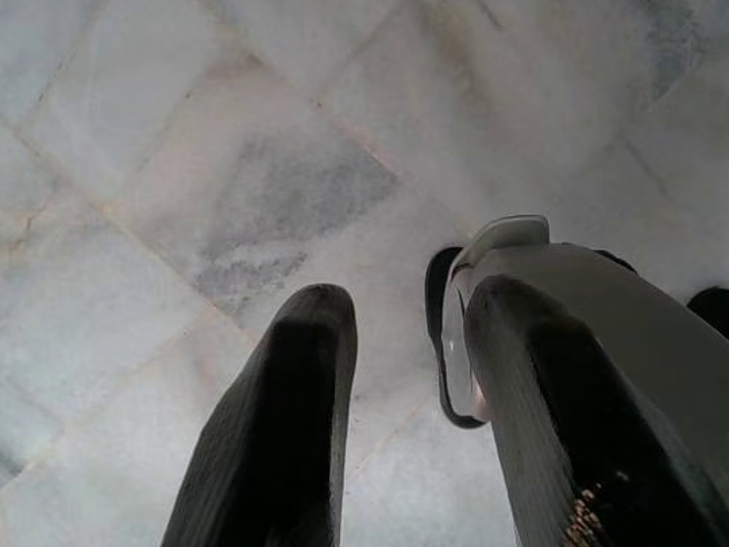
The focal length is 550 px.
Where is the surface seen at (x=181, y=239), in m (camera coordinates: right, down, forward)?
(-0.219, -0.040, 0.659)

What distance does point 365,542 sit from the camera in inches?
26.05

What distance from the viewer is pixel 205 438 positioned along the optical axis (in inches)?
2.67

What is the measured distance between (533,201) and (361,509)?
415 millimetres

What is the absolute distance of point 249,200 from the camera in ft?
2.127

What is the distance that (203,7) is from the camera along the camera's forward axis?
2.091ft

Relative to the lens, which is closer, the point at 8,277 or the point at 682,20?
the point at 682,20

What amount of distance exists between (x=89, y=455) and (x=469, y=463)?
1.525 feet

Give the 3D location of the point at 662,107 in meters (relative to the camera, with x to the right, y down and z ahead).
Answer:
(0.337, -0.188, 0.610)

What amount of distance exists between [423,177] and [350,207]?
0.091 meters

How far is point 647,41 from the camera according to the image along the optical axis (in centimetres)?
60.8

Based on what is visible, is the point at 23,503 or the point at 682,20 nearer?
the point at 682,20

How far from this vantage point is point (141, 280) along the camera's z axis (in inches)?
26.27

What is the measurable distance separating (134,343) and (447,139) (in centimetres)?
44.7

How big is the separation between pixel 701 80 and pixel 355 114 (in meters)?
0.392

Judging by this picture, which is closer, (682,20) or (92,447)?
(682,20)

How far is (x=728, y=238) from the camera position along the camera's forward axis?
0.610 metres

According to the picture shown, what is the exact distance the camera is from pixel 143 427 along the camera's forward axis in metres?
0.678

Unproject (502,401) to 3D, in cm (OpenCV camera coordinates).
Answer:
(2.1, 1.9, 8.3)

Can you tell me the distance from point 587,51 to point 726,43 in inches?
6.06

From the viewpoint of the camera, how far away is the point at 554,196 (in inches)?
24.45
